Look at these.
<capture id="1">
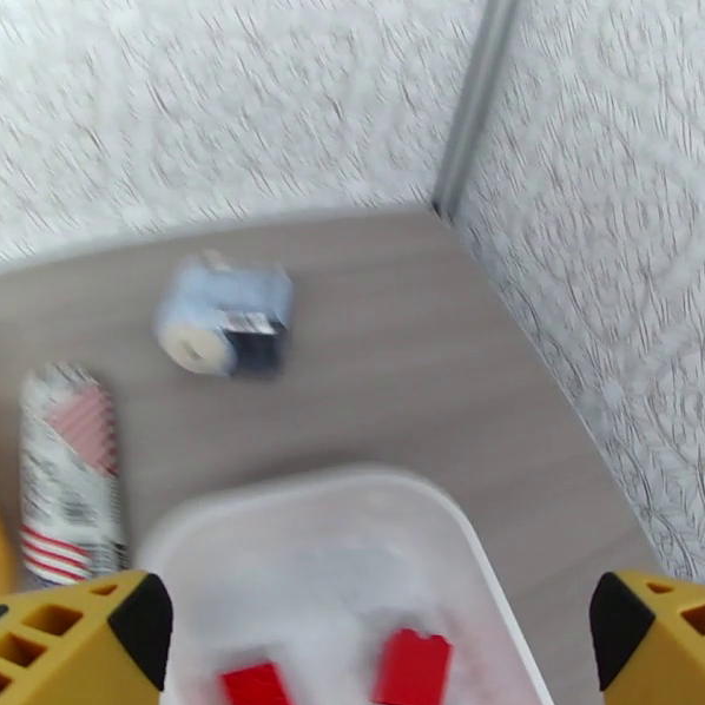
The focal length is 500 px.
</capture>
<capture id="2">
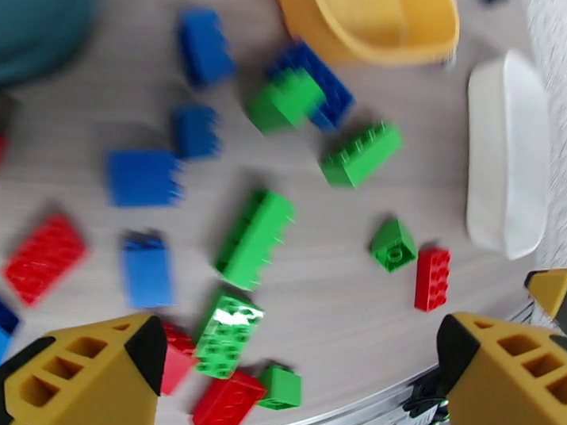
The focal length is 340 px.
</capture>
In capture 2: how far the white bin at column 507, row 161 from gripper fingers Approx. 312 millimeters
